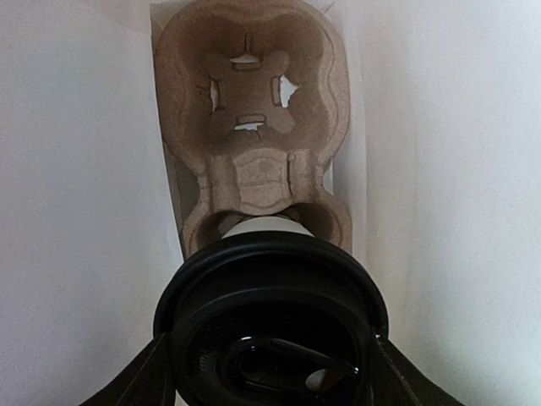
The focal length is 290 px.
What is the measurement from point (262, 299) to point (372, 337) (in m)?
0.034

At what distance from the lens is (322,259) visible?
0.076 metres

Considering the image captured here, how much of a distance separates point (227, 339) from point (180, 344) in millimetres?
13

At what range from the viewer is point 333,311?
67 millimetres

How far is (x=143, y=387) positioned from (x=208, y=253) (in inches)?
1.62

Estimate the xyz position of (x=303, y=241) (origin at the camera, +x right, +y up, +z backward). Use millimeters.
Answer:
(10, -11, -76)

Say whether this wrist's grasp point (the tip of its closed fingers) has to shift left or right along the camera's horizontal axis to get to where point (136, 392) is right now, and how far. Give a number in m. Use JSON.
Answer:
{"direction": "left", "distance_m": 0.033}

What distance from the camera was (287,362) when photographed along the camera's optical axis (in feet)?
0.237

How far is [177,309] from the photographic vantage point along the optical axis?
0.078m

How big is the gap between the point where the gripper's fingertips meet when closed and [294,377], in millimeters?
22

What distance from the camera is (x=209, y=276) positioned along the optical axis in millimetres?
76

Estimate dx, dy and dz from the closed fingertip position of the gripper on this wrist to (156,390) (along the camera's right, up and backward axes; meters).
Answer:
(-0.029, 0.003, 0.032)

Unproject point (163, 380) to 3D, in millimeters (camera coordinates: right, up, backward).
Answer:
(-29, -52, -70)

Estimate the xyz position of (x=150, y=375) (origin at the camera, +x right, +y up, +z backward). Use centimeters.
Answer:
(-3.1, -4.7, -6.5)

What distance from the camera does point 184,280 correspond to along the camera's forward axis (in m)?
0.077

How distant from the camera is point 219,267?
7.7 centimetres

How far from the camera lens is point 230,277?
0.235 ft

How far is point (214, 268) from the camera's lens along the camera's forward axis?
0.077 metres

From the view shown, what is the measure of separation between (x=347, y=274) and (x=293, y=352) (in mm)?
26

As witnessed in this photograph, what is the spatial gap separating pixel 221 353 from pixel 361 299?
0.138 ft
